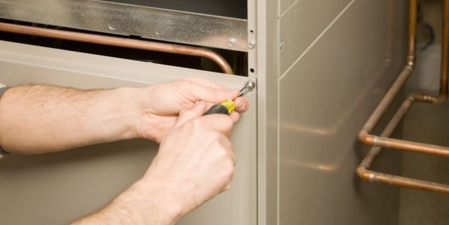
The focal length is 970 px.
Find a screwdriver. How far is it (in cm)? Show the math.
Position in the image: (229, 102)
Edges: (202, 115), (255, 83)
Apparent size = √((255 - 202)² + (115 - 83)²) = 62 px
Real size ≈ 10.0 cm
Depth = focal length × real size / apparent size = 970 × 10.0 / 62 = 156.5 cm
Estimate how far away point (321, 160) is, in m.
1.975
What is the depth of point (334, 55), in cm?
194.8
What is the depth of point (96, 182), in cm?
184.0
